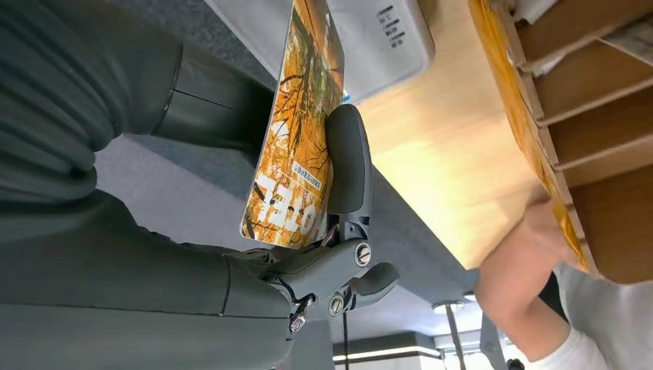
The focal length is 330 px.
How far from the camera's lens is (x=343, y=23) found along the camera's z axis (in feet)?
0.59

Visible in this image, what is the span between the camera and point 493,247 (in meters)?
0.50

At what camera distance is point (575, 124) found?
0.15 metres

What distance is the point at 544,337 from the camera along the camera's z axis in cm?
53.1

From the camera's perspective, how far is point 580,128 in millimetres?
153

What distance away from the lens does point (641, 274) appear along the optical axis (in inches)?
6.62

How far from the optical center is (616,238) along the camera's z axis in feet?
0.59

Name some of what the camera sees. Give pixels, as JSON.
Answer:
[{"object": "card", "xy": [297, 131]}]

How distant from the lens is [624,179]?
19.4cm
